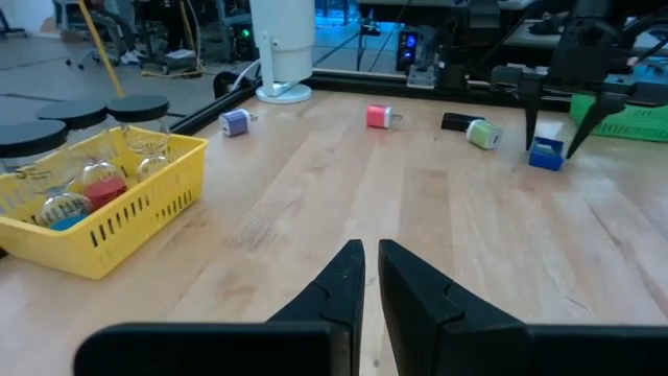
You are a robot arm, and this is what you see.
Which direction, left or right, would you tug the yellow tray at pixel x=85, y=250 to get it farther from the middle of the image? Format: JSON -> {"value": "left"}
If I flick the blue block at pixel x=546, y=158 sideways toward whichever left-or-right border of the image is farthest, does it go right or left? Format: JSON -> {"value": "left"}
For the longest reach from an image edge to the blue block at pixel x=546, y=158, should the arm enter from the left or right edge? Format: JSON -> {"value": "left"}
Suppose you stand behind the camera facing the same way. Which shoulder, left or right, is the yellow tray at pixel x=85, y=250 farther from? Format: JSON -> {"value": "right"}
